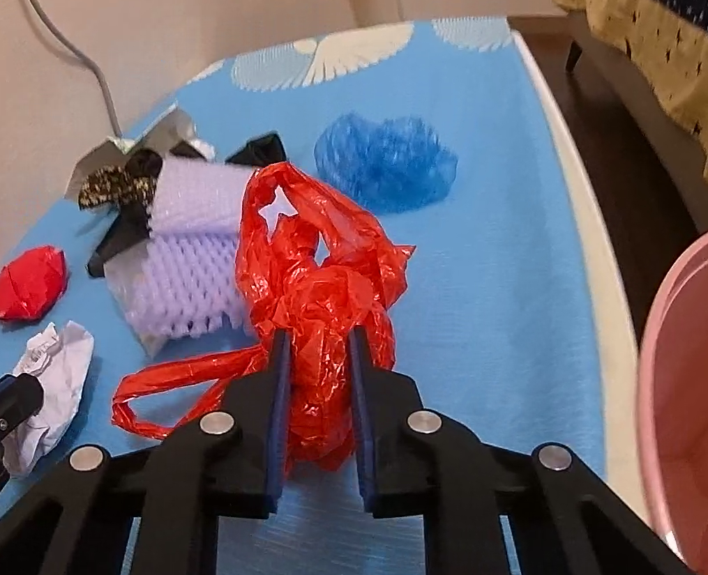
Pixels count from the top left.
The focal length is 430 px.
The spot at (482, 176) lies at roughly 0.252 metres from the camera.
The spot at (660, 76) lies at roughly 0.446 metres from the camera.
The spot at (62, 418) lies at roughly 0.175 metres from the camera.
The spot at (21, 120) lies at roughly 0.304 metres from the camera.
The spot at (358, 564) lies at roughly 0.129 metres from the camera.
